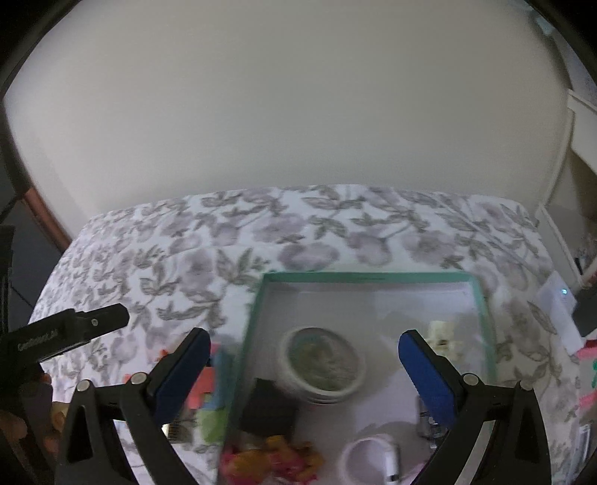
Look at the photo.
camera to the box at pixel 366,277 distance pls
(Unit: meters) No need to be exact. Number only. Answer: 0.22
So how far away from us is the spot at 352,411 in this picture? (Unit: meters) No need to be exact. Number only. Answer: 0.17
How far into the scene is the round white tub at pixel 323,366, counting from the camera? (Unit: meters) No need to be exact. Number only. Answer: 0.17
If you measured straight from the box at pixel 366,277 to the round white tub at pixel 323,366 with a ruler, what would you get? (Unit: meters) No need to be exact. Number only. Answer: 0.10
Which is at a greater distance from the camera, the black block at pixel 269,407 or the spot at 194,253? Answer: spot at 194,253
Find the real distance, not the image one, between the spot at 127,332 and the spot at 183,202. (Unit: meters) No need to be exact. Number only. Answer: 0.29
